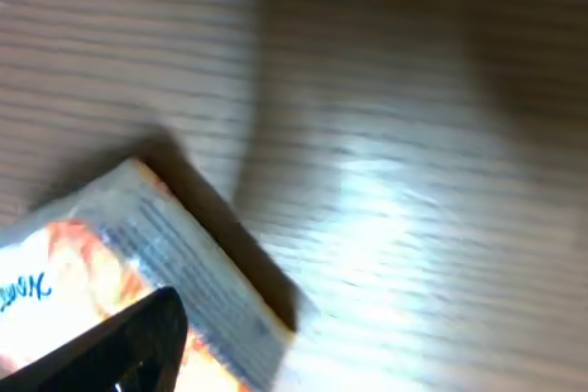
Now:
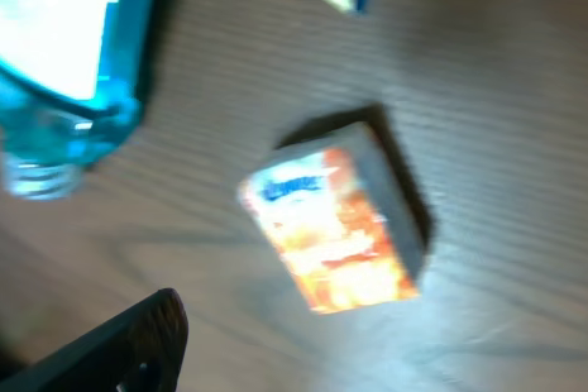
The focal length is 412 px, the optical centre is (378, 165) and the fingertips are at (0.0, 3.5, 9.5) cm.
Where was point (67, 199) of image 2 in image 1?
out of view
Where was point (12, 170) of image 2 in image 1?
out of view
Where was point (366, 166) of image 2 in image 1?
[137, 233]
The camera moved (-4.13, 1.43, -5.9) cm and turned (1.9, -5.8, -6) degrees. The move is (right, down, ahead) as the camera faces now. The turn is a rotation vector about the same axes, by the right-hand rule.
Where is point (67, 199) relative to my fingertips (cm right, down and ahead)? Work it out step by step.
Match in image 1: out of view, so can't triangulate
Depth by eye ≈ 23.3 cm
Right of the camera ≈ -17.8 cm
Down from the camera ≈ 1.9 cm
Offset = (right, down, depth) - fingertips = (-17.8, 1.9, 23.3) - (0.0, 3.5, 9.5) = (-17.8, -1.6, 13.8) cm
Between the fingers? no
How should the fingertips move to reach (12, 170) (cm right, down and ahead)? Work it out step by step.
Match in image 1: out of view, so can't triangulate
Depth by eye ≈ 19.1 cm
Right of the camera ≈ -17.2 cm
Down from the camera ≈ 0.2 cm
Offset = (right, down, depth) - fingertips = (-17.2, 0.2, 19.1) - (0.0, 3.5, 9.5) = (-17.2, -3.3, 9.6) cm
Between the fingers? no
